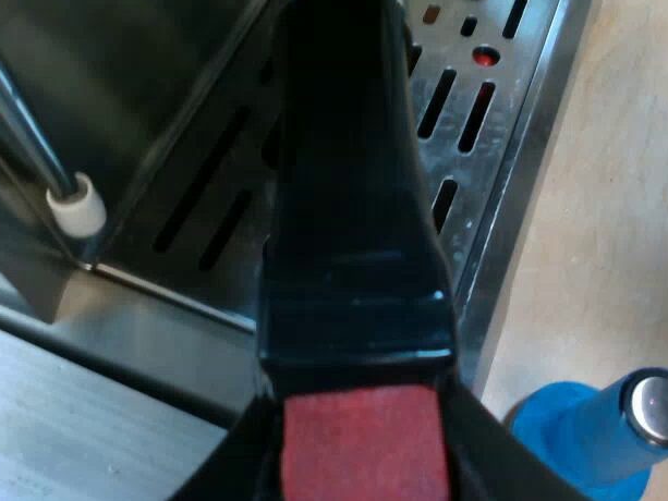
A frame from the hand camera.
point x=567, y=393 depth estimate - 24.1 cm.
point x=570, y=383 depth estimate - 24.5 cm.
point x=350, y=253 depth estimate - 8.6 cm.
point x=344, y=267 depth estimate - 8.4 cm.
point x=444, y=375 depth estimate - 8.2 cm.
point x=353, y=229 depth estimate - 8.8 cm.
